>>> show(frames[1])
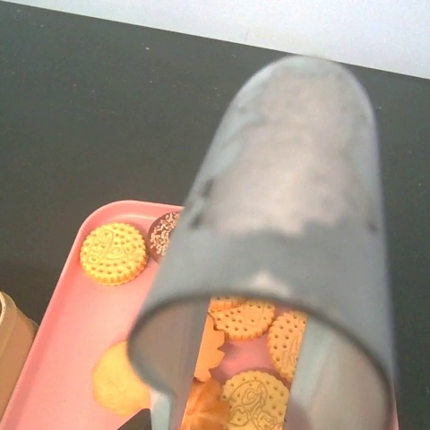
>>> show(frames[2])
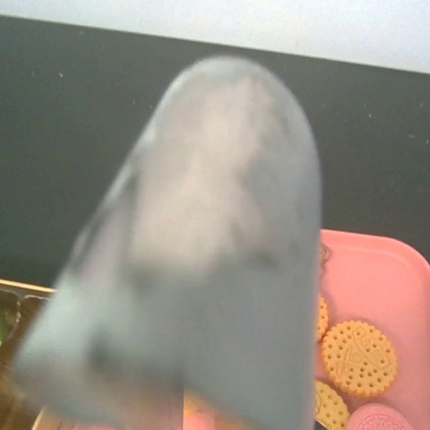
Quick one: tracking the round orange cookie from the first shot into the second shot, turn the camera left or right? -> Right
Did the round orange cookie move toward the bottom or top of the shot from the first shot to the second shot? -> Bottom
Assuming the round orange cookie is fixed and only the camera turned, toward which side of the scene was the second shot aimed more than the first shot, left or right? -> Left
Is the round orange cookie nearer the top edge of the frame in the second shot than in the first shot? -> No
